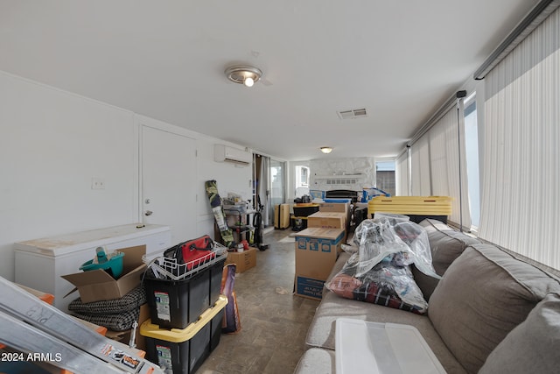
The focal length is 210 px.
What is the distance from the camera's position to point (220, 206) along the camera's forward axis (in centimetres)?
391

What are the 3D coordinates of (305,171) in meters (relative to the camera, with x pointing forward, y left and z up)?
(8.12, -0.98, 0.60)

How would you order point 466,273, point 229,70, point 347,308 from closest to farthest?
point 466,273 → point 347,308 → point 229,70

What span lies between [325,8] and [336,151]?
4754mm

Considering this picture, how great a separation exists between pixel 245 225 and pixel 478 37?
3.81 metres

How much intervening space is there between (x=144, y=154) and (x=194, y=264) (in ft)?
6.58

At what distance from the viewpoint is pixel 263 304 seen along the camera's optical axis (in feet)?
7.79

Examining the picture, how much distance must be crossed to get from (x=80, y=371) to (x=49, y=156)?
2075 mm

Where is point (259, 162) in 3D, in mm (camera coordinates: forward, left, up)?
(5945, 569, 678)

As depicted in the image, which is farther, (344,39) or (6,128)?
(6,128)

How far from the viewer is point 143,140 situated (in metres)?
2.81

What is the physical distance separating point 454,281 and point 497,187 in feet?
2.83

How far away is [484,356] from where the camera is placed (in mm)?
805

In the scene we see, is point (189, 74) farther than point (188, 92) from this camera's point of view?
No

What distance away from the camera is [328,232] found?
2.61 meters

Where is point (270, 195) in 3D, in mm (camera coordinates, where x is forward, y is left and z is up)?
(6617, 283, -270)

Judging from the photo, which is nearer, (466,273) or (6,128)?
(466,273)

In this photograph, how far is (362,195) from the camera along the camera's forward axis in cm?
568

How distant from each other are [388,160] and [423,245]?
566 cm

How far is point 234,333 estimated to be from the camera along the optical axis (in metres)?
1.90

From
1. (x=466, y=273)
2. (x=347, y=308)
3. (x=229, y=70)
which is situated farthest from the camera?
(x=229, y=70)

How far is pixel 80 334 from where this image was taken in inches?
33.0

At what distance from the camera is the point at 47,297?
1.12 meters
